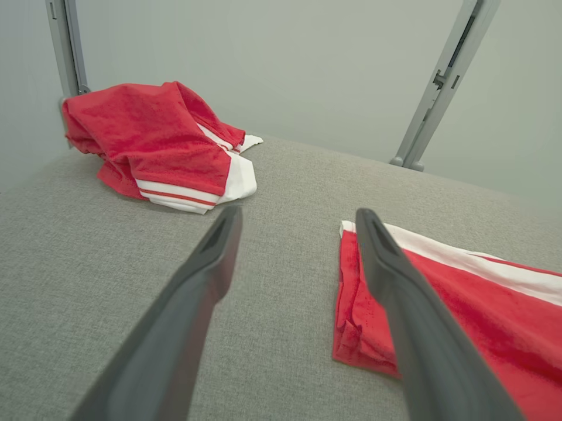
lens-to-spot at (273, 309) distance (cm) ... 23.5
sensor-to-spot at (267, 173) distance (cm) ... 38.2
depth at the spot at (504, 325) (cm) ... 22.2
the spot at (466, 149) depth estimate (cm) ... 82.0
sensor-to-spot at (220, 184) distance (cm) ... 29.9
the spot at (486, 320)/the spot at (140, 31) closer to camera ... spot at (486, 320)
